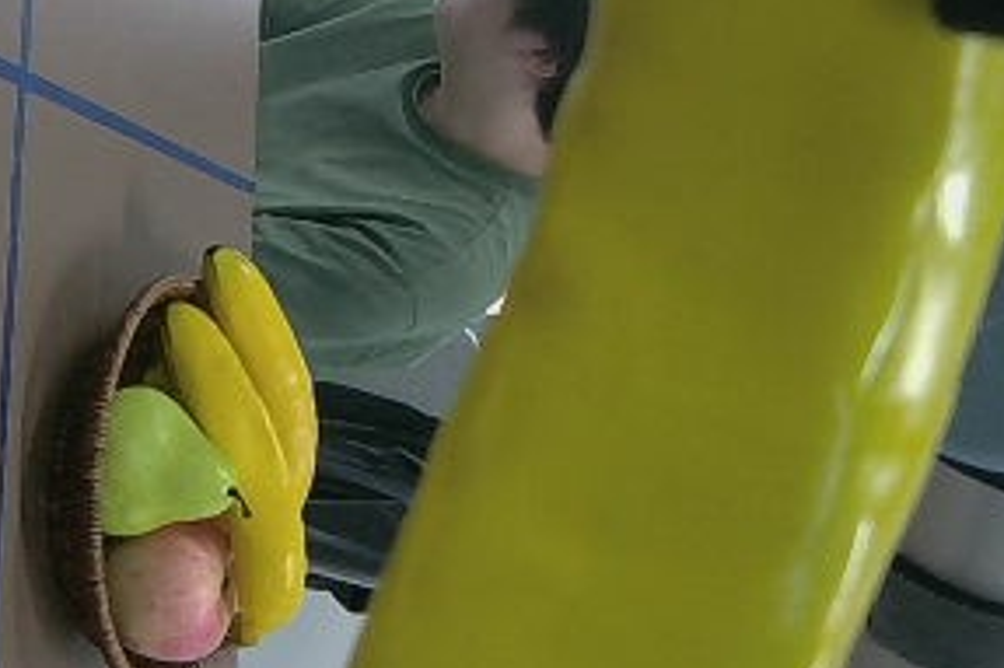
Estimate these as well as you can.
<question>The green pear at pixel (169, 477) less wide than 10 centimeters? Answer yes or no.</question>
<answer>yes</answer>
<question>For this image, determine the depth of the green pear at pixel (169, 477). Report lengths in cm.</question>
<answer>82.0</answer>
